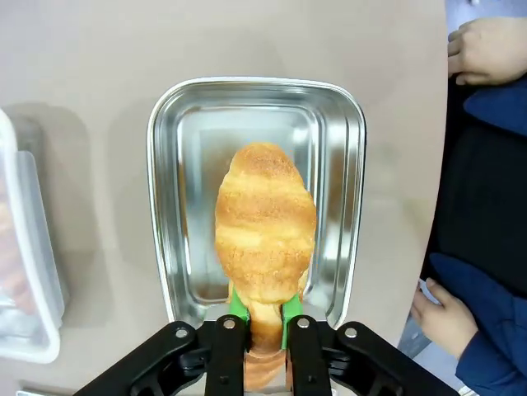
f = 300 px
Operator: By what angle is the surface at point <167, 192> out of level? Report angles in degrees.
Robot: 80 degrees
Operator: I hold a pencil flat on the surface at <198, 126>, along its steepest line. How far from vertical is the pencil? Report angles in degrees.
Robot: 87 degrees
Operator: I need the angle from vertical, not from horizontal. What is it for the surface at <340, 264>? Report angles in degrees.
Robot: 11 degrees
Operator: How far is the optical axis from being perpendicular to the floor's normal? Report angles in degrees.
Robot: 72 degrees
